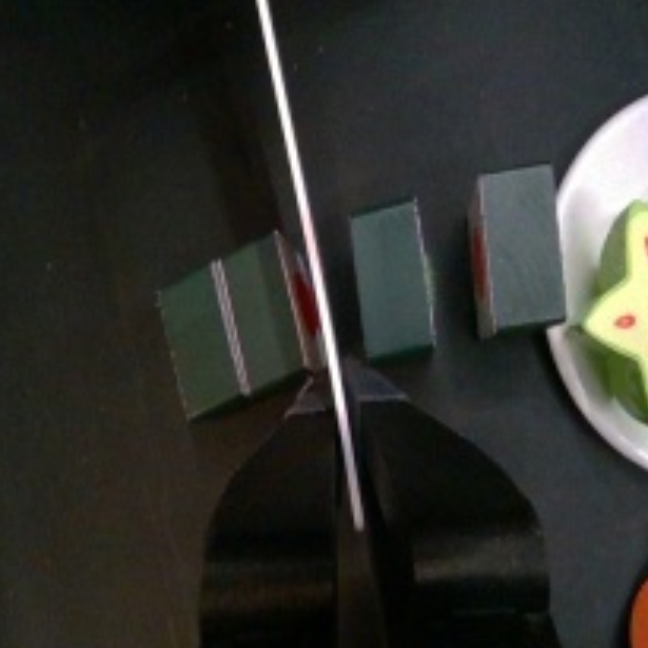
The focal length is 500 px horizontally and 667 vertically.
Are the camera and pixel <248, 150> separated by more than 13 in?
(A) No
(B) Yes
A
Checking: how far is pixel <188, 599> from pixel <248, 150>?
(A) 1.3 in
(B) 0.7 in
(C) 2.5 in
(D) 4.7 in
D
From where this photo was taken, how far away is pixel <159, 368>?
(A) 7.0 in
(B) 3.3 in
A
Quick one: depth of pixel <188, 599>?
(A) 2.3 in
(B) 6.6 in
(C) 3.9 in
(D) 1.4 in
B
